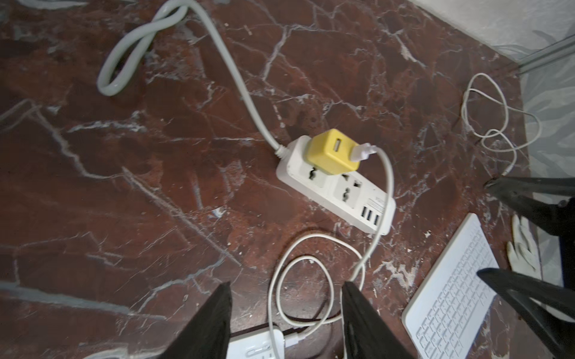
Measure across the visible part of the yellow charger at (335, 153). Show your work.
Actual size ≈ 5.1 cm
Opposite edges: (312, 138), (357, 168)
Size in the image = sqrt((357 - 312)^2 + (168 - 138)^2) = 54 px
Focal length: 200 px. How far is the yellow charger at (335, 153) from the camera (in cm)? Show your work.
Distance from the camera = focal length * actual size / size in the image = 200 * 5.1 / 54 = 18.9 cm
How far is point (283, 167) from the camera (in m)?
0.22
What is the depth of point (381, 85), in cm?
32.1
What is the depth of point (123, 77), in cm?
17.0
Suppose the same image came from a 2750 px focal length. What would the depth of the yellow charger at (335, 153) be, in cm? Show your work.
Distance from the camera = focal length * actual size / size in the image = 2750 * 5.1 / 54 = 259.7 cm
